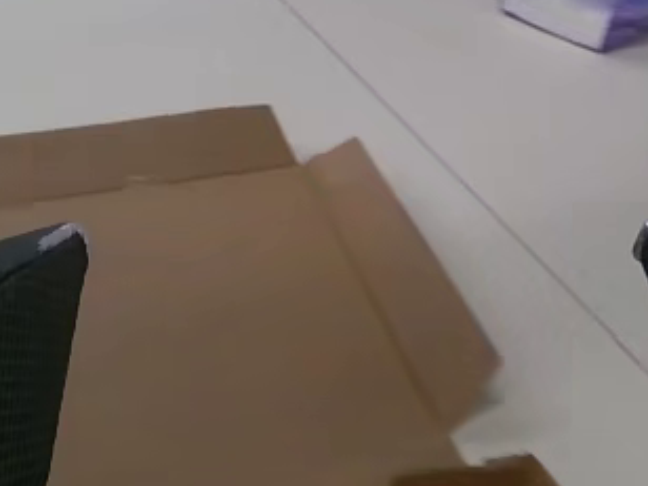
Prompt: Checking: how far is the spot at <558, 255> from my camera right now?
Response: roughly 41.5 cm

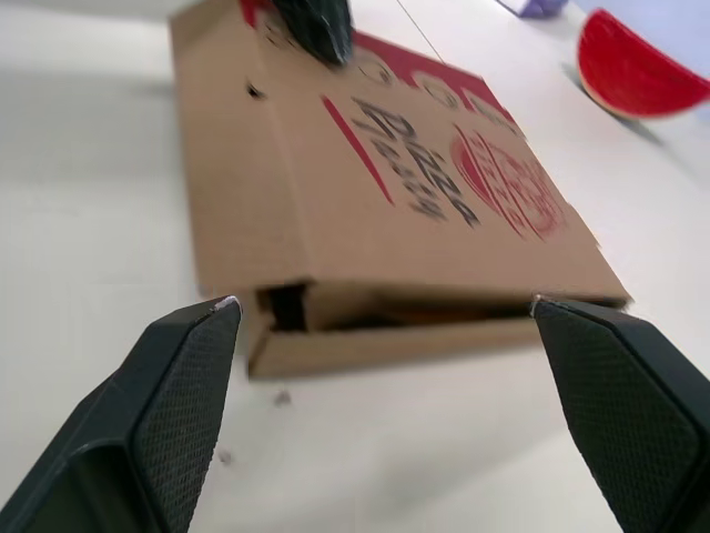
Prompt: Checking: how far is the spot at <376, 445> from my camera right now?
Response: roughly 16.9 cm

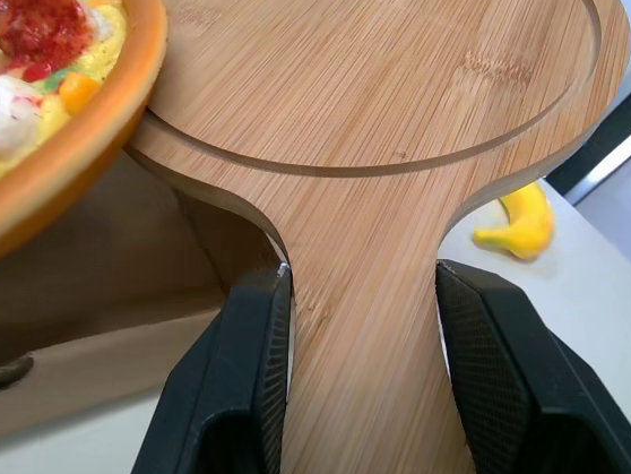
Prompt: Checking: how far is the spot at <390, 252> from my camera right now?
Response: roughly 10.4 cm

